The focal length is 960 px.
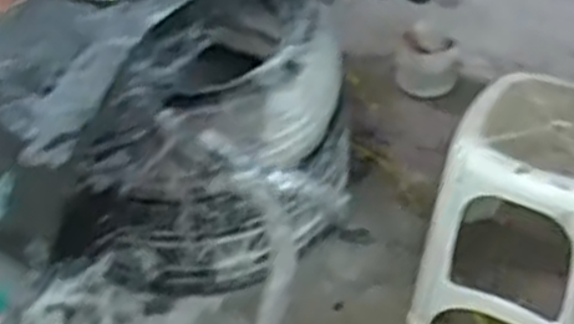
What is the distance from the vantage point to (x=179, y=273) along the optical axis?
6.232 ft

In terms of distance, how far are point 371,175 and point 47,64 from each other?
4.142ft

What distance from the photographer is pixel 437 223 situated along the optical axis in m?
1.752

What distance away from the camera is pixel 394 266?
200.8 centimetres

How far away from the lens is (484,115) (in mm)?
1684

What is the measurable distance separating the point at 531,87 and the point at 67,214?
1076 mm

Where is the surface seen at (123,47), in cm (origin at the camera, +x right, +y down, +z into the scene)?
(-20.5, -14.4, 122.6)

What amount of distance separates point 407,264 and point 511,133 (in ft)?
1.538

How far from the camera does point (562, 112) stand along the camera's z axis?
5.493 ft

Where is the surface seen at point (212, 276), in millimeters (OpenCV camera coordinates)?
(-147, 225, 1908)

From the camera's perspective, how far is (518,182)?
155.8cm

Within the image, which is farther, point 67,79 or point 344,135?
point 344,135

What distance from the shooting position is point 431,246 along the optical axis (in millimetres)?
1798

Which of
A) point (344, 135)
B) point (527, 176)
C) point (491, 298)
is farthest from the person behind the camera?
point (344, 135)

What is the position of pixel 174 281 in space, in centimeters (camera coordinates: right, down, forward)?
(-22.1, 23.5, 191.9)

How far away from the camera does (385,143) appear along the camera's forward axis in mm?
2284

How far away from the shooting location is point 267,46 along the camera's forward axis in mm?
2108

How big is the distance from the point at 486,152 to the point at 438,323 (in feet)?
1.442

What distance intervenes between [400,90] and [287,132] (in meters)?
0.786

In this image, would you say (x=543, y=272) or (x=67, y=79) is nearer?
(x=67, y=79)

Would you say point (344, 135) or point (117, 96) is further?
point (344, 135)

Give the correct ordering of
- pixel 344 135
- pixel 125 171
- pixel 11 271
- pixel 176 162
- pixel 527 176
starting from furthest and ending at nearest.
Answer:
pixel 344 135
pixel 527 176
pixel 176 162
pixel 125 171
pixel 11 271

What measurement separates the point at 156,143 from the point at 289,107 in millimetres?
620
